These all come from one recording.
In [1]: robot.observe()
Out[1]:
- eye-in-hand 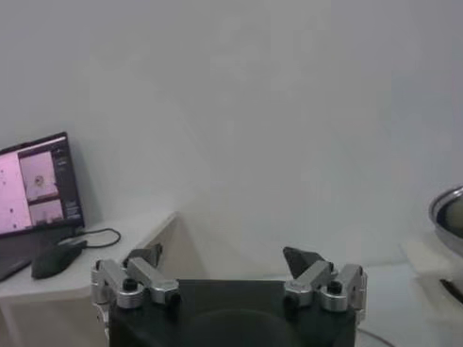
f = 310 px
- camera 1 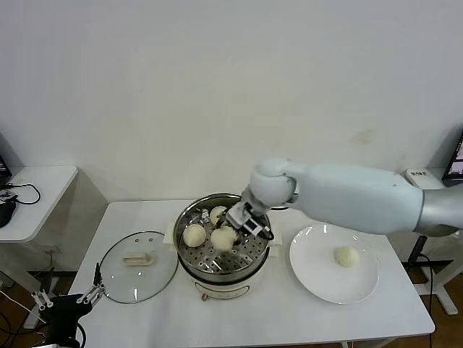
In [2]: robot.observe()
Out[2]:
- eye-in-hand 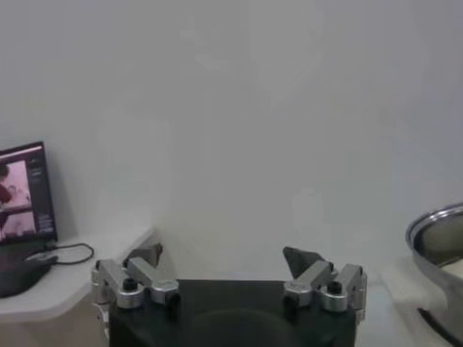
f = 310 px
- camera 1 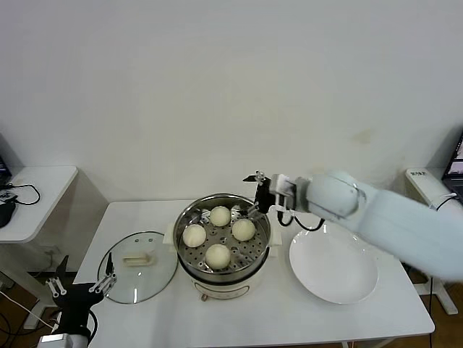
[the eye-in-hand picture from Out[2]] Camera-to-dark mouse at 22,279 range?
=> Approx. 48.4 cm
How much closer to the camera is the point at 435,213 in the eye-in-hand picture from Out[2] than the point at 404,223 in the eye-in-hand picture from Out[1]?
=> 24.3 cm
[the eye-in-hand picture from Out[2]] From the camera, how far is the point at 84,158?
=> Approx. 76.3 cm
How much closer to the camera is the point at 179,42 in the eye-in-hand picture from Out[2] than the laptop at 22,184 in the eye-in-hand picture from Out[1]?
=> 11.9 cm
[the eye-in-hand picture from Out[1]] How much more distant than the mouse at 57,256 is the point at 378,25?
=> Approx. 10.1 cm
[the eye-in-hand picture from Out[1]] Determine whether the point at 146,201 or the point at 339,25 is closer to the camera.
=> The point at 339,25
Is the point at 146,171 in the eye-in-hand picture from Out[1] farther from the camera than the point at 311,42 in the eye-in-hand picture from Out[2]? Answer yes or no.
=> Yes
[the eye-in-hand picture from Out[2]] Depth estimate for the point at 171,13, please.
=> Approx. 69.5 cm
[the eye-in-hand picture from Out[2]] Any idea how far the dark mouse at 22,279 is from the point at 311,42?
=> Approx. 69.8 cm
